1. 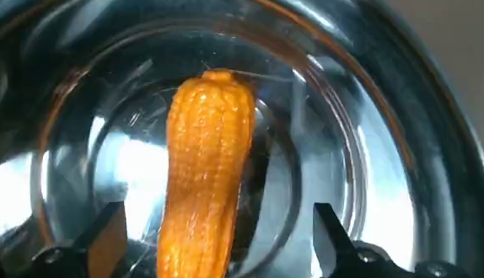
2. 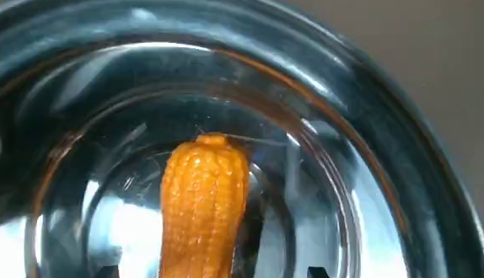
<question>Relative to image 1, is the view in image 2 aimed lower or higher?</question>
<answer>higher</answer>
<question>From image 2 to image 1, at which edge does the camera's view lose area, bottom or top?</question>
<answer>top</answer>
